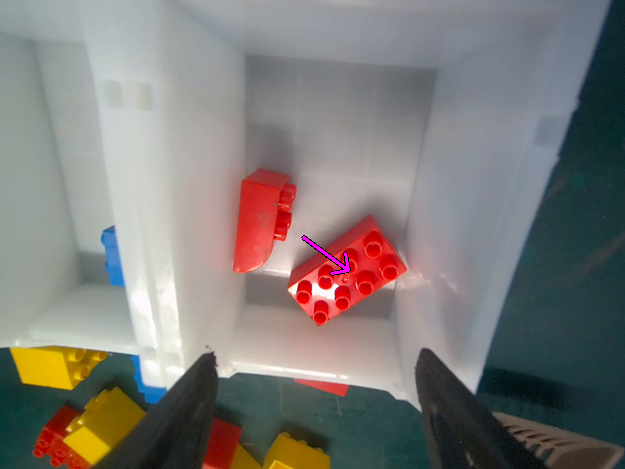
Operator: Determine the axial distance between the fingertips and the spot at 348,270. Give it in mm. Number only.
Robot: 57
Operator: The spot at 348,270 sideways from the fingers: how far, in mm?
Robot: right by 23
